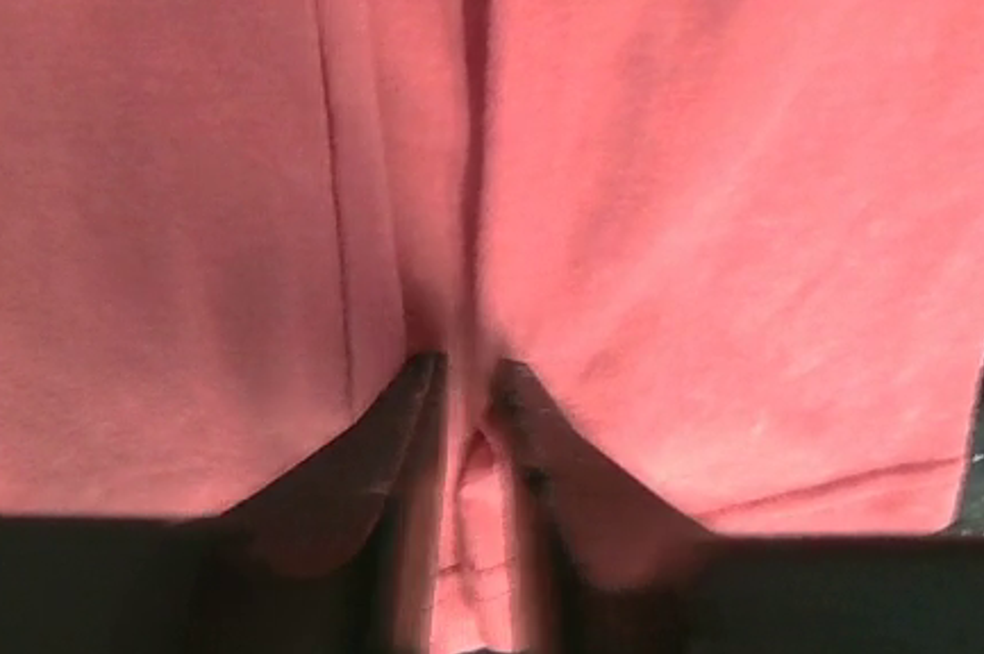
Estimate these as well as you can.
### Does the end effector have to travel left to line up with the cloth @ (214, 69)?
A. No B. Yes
B

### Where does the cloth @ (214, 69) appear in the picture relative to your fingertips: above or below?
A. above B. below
A

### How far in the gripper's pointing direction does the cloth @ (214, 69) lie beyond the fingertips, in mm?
9 mm.

